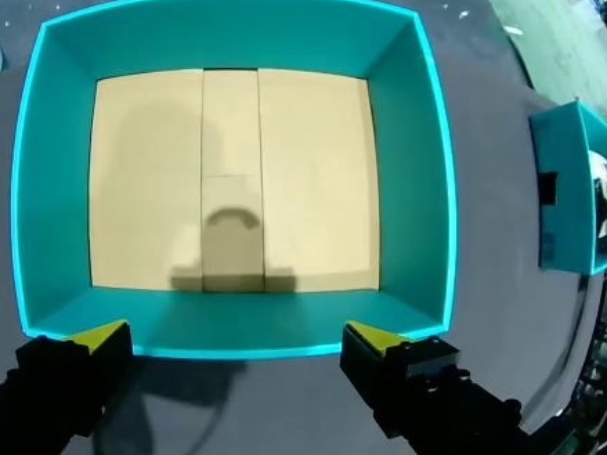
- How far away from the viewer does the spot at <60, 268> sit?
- Approx. 8.4 in
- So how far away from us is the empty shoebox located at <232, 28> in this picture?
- Approx. 9.2 in
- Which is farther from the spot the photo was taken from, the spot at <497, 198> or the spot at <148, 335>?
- The spot at <497, 198>
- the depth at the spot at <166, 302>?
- Approx. 10.5 in
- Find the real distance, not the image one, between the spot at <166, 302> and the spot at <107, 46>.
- Approx. 11.1 in
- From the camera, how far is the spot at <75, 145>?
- Approx. 9.5 in
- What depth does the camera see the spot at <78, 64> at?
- Approx. 8.6 in
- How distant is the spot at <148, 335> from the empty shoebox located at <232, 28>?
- Approx. 11.4 in
